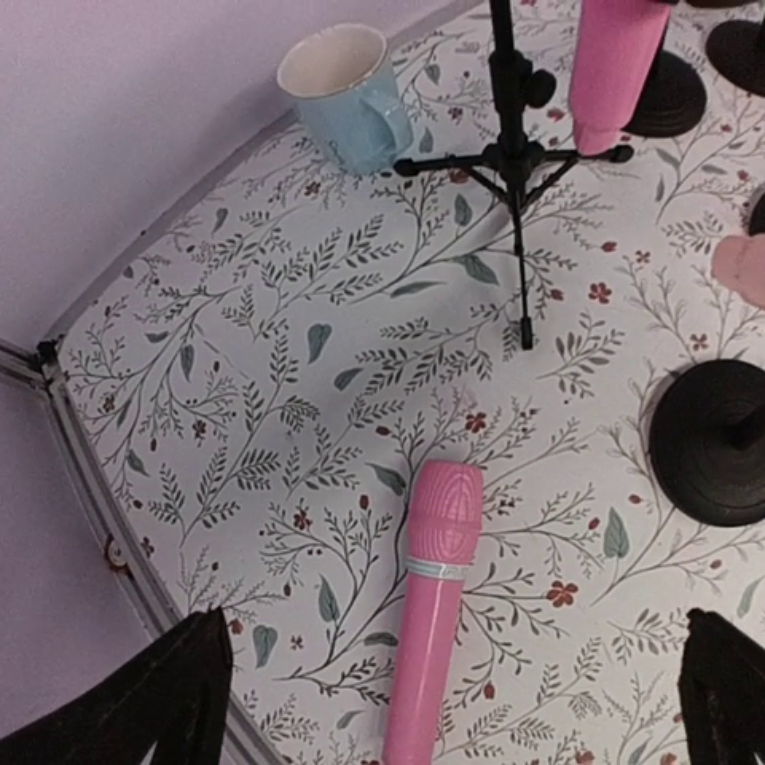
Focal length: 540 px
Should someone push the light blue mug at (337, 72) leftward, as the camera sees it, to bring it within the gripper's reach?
No.
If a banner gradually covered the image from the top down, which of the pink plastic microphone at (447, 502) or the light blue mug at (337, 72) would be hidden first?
The light blue mug.
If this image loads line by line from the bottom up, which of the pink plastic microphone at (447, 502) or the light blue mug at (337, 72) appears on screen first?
The pink plastic microphone.
